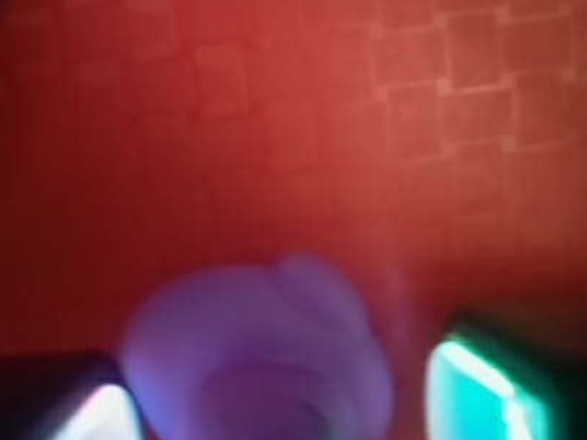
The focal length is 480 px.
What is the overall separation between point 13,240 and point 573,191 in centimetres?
7.9

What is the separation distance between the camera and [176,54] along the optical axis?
6.2 cm

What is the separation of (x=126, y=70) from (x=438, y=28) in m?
0.041

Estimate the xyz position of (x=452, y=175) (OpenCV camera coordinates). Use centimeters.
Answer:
(2.2, -0.6, 6.5)

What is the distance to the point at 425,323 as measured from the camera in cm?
6.8

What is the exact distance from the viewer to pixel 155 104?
63 millimetres

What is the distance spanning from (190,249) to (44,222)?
21 mm

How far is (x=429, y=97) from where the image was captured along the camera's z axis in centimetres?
6.3

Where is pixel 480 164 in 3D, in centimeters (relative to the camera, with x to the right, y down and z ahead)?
(2.5, -0.8, 6.5)

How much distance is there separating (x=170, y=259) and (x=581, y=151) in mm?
59

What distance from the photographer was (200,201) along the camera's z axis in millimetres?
65

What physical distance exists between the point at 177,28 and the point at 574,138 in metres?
0.055

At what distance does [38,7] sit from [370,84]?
46mm

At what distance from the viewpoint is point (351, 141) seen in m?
0.064

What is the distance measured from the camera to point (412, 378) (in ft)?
0.229

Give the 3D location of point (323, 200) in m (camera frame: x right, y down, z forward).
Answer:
(0.004, -0.003, 0.065)

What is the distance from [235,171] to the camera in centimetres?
6.4

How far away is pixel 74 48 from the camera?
0.062 meters
